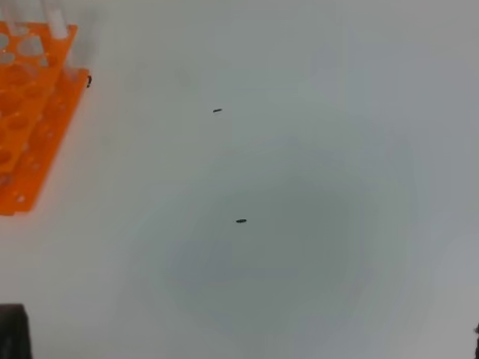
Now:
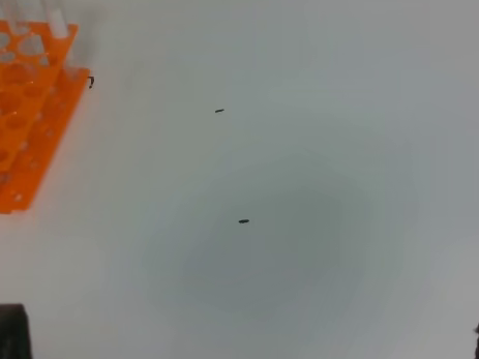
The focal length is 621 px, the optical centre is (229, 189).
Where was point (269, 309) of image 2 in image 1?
[271, 310]
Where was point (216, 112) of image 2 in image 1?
[214, 111]
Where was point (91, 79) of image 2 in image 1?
[89, 78]
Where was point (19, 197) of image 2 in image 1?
[21, 198]
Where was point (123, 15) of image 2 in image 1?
[122, 14]
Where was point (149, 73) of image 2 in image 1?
[149, 74]
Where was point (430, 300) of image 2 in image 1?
[431, 300]
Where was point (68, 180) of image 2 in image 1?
[69, 181]
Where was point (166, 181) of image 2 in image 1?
[166, 182]
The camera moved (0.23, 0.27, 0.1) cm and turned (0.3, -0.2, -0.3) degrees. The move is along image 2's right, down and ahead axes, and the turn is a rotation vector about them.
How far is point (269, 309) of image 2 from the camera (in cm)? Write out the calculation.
Same point in image 1: (271, 310)
Lens distortion: small
Corrected for the turn = (271, 310) rotated by (-0.3, 0.2, 0.3) degrees = (273, 314)
Parallax in y = 314 − 309 = 5 px, too small to triangulate
Depth by eye ≈ 41.2 cm
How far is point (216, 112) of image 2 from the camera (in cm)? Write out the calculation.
Same point in image 1: (214, 111)
Lens distortion: small
Corrected for the turn = (214, 111) rotated by (-0.3, 0.2, 0.3) degrees = (217, 114)
Parallax in y = 114 − 112 = 2 px, too small to triangulate
Depth by eye ≈ 54.3 cm
